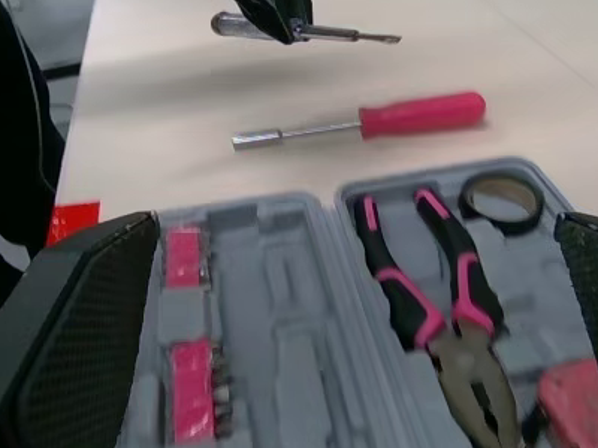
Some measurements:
the surface at (193, 430) distance from viewpoint (centimetres): 24
the surface at (214, 444) depth from viewpoint (centimetres): 23
deeper object, the surface at (190, 303) vs the surface at (550, 415): surface at (190, 303)
depth at the surface at (208, 424) (centimetres): 24
the surface at (500, 27) z-depth (centimetres): 49
the surface at (512, 212) distance to camera (centimetres): 31
